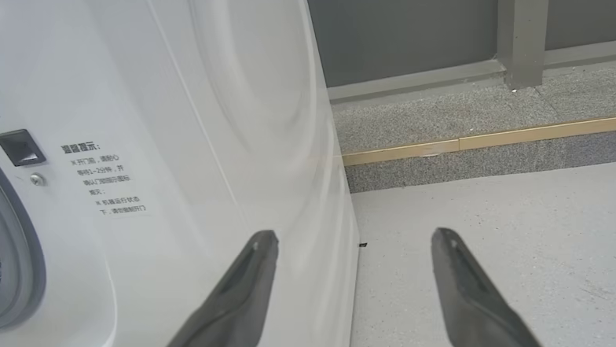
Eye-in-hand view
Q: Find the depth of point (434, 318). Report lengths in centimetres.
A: 63.1cm
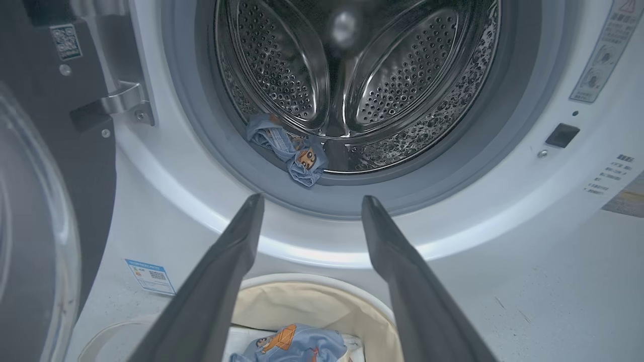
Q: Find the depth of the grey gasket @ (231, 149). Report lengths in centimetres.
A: 27.8cm
